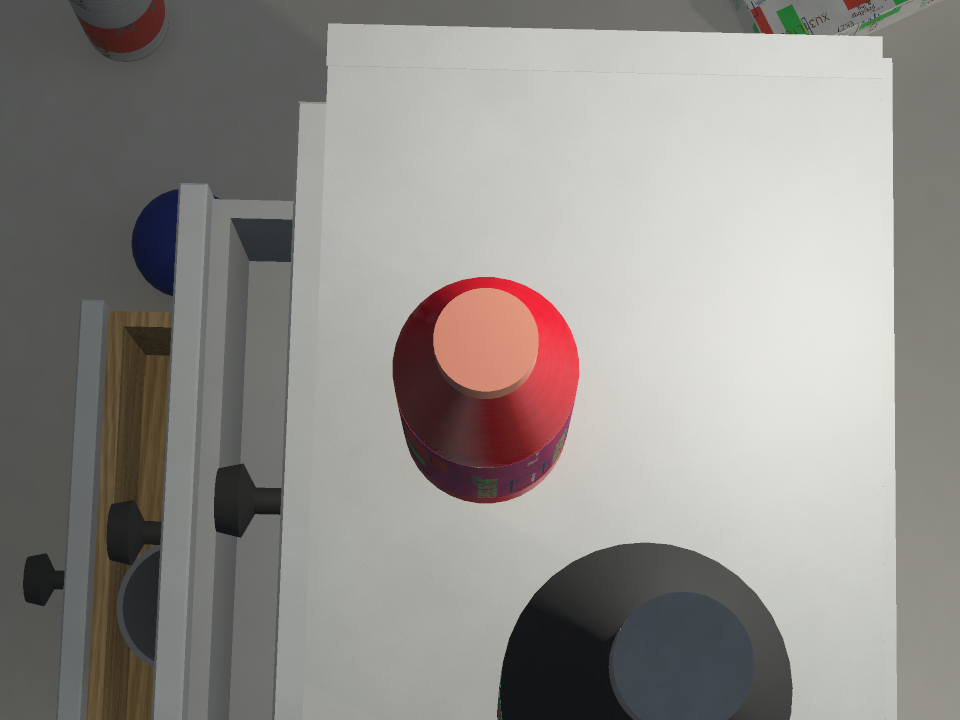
Estimate how far from the lens the bottle at (485, 388) is.
approximately 0.66 metres
camera to the point at (377, 280) distance pls
approximately 0.82 metres
Determine whether the point at (217, 176) is positioned at a distance of less than 0.7 metres from the camera.
no
If you stretched a string from the bottle at (485, 388) straight to the point at (377, 280), how long would it be?
approximately 0.17 metres
I'd like the distance from the camera to the point at (266, 523).
approximately 1.04 metres
Not the pixel distance, the real one: how far is the point at (266, 523) from the point at (736, 7)?
approximately 0.58 metres
